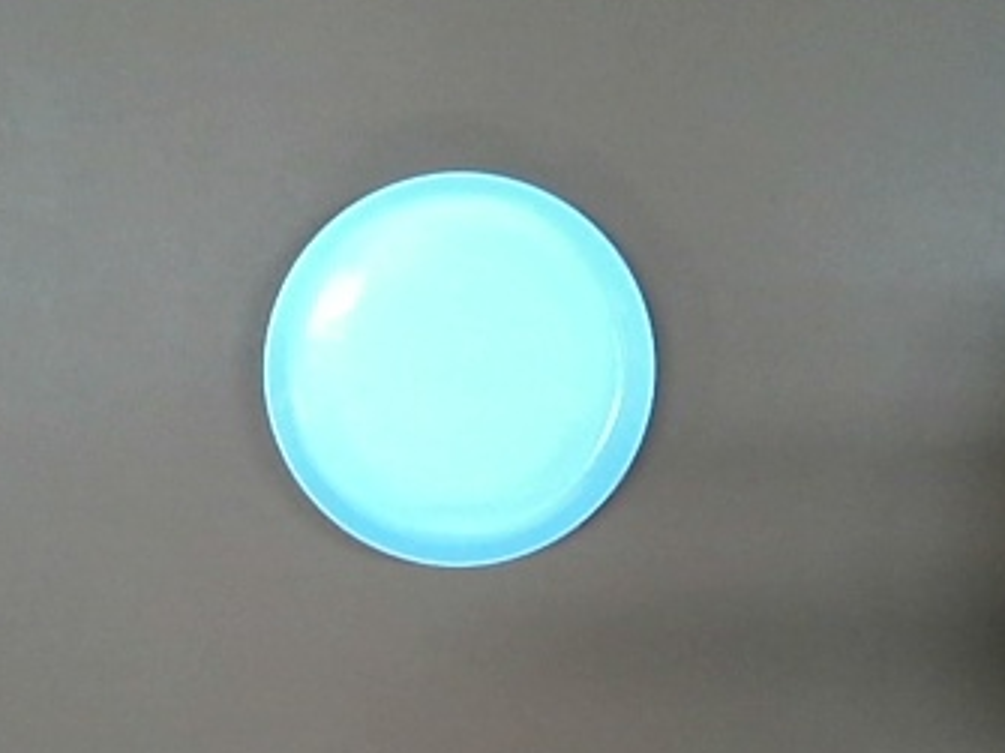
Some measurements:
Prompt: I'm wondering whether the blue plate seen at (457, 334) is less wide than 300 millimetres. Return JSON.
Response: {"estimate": true}

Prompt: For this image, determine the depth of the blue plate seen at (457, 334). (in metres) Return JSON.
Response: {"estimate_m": 0.562}

